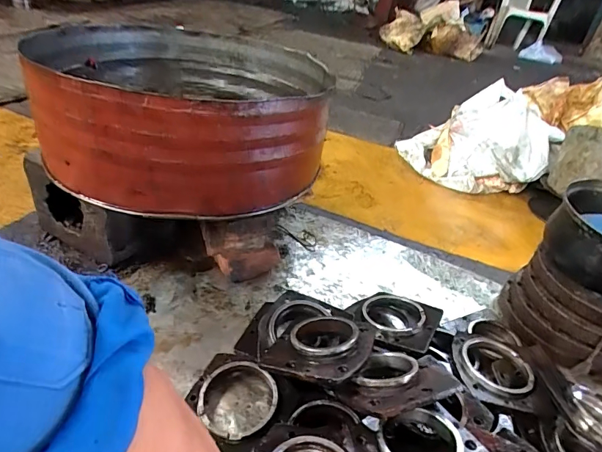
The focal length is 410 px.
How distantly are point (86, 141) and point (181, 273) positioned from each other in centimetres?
31.9

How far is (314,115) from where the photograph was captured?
2.201 feet

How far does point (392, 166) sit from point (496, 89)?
44.1 centimetres

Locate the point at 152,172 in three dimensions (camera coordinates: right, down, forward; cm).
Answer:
(-20.6, -7.4, 57.6)

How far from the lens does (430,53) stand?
2.63 meters

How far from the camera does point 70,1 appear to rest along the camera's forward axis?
4.958ft

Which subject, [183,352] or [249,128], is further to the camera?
[183,352]

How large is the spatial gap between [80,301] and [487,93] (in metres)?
1.48

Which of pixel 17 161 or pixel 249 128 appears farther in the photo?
pixel 17 161

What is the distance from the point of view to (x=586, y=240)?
715mm

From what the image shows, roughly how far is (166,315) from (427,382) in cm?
43.9

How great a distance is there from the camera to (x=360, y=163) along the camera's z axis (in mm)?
1377

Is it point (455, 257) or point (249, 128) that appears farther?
point (455, 257)

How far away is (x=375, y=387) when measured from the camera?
544 millimetres

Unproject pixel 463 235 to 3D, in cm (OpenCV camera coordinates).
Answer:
(45.9, 2.8, 116.9)

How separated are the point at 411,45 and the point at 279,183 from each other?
7.522ft

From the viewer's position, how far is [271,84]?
897mm

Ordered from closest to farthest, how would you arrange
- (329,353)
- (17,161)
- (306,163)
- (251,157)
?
1. (329,353)
2. (251,157)
3. (306,163)
4. (17,161)

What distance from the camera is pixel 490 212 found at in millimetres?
1296

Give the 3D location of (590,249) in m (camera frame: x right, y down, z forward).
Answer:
(0.498, 0.041, 0.714)

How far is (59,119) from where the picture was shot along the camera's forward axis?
0.57 meters

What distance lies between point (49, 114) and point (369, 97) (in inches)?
58.18

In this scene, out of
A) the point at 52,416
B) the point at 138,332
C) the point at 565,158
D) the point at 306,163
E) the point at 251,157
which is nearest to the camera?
the point at 52,416
